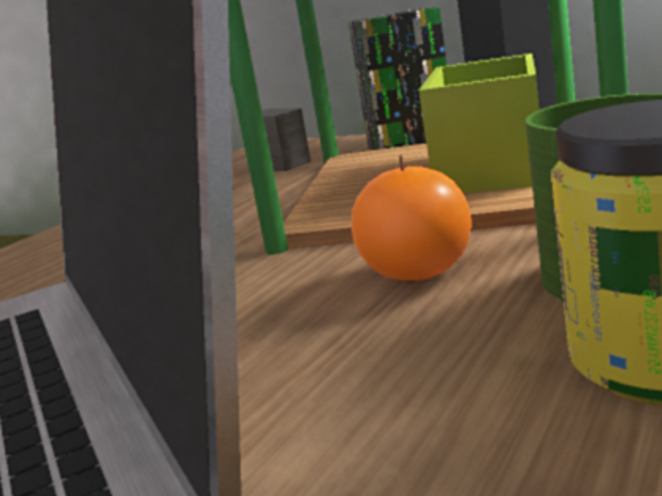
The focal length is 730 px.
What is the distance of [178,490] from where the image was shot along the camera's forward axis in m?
0.29

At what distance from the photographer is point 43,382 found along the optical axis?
0.40m

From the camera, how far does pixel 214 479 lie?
0.25 meters

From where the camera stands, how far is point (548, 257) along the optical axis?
1.361 ft

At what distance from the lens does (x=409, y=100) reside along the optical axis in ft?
2.69

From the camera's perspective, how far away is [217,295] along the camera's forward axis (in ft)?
0.76

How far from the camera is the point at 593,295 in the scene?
0.30 metres

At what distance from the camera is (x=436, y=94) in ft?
1.89

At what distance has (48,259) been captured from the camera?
2.198ft
